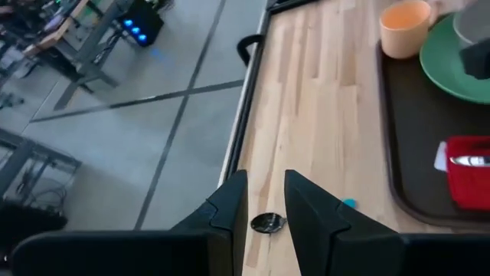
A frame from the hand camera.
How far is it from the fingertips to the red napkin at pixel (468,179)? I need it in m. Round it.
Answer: Around 0.43 m to the red napkin at pixel (468,179).
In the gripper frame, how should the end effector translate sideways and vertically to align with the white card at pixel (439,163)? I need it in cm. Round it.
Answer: To center the white card at pixel (439,163) on the tool axis, the gripper moves 32 cm right and 13 cm down.
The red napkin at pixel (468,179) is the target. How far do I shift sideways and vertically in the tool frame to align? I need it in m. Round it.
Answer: To center the red napkin at pixel (468,179) on the tool axis, the gripper moves 0.33 m right and 0.13 m down.
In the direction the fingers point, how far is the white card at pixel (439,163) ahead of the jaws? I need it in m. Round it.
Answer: The white card at pixel (439,163) is 0.28 m ahead.
